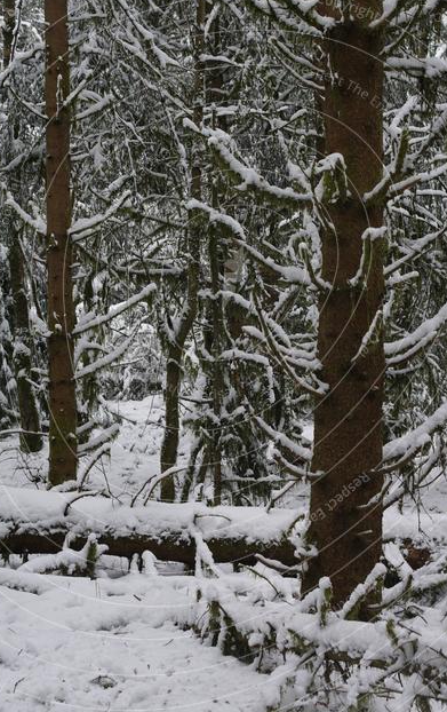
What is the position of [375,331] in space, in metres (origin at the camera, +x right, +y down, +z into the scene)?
(0.66, -0.11, 3.29)

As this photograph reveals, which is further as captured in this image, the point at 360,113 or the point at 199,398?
the point at 199,398

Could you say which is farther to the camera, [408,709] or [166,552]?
[166,552]

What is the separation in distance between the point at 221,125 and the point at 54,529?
5379 mm

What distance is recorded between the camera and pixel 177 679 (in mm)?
3852

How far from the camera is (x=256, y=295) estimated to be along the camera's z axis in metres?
3.31

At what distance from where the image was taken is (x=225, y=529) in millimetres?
5567

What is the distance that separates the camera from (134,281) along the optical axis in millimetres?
9460

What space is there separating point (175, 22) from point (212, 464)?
5.25 metres

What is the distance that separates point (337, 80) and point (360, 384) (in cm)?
143

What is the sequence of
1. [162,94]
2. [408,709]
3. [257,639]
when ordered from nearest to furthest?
1. [408,709]
2. [257,639]
3. [162,94]

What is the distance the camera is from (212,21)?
865cm

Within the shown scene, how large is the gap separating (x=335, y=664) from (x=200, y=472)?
5803mm

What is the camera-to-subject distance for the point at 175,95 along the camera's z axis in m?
7.96

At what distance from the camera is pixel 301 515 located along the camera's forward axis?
466 centimetres

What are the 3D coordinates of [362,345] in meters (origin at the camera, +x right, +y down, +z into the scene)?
(0.61, -0.05, 3.32)

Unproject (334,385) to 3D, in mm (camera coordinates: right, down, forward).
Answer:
(524, 136, 3593)

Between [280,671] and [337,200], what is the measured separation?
213 cm

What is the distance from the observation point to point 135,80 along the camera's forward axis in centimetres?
801

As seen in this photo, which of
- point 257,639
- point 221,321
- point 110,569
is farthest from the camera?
point 221,321

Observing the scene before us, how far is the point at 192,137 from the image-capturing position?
8.60m

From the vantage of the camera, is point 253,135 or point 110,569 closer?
point 110,569

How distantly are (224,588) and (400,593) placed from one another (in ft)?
3.89
